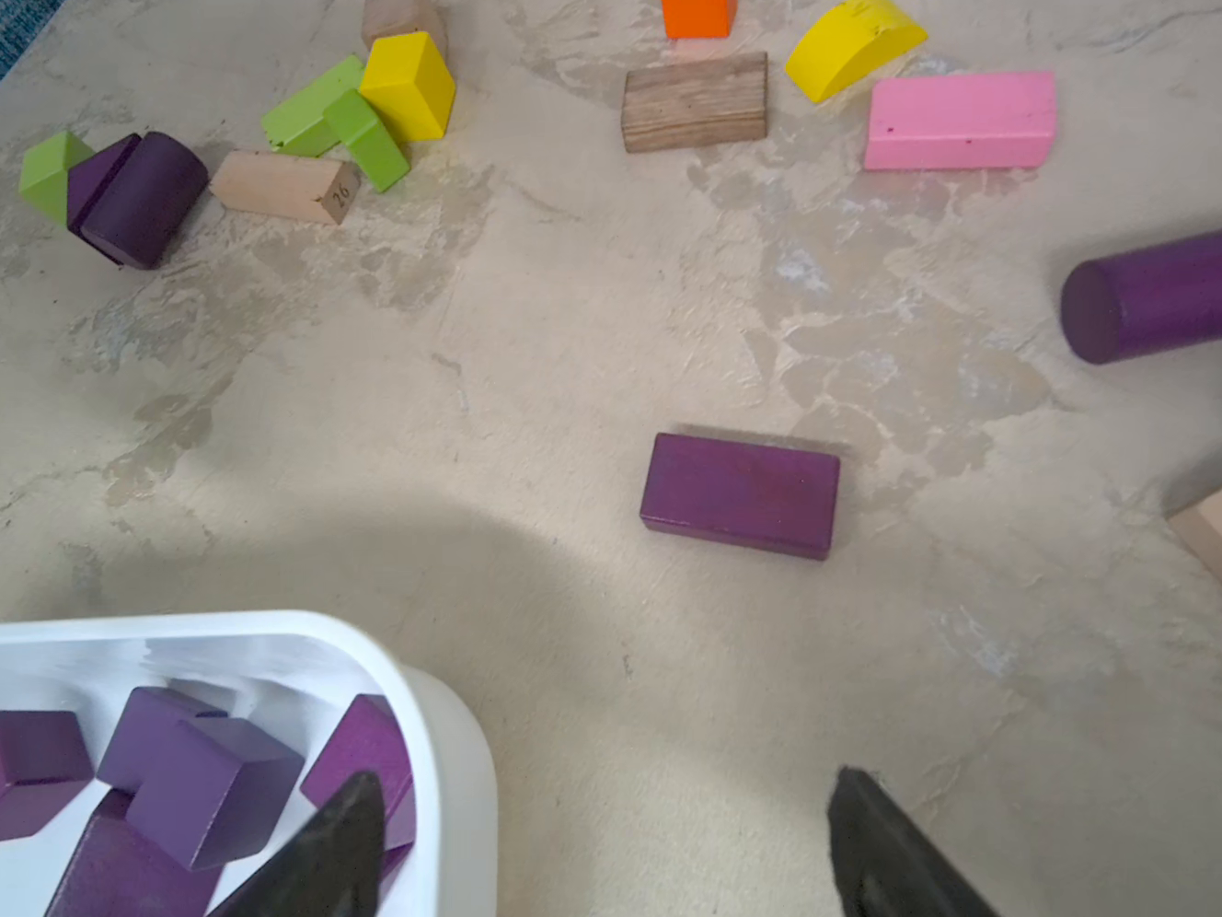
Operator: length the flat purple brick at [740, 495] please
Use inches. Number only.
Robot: 2.3
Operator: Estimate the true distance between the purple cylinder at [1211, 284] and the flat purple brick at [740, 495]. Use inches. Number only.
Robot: 5.5
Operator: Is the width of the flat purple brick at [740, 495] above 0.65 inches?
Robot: yes
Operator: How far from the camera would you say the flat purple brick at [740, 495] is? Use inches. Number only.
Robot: 7.7
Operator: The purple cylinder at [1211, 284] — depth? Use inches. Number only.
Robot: 6.8
